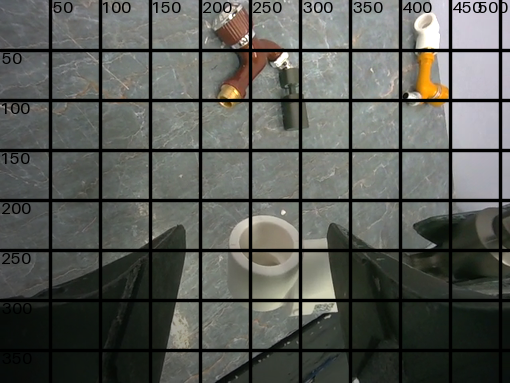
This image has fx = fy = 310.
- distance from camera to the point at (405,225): 0.541 m
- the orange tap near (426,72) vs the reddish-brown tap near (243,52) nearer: The reddish-brown tap
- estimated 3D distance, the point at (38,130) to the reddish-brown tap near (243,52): 0.206 m
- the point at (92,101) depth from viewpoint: 0.265 m
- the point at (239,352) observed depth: 0.343 m
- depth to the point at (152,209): 0.293 m
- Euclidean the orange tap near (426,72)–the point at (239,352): 0.543 m
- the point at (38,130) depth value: 0.243 m
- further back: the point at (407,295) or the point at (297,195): The point at (297,195)
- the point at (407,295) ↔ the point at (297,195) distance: 0.323 m
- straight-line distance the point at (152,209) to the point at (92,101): 0.107 m
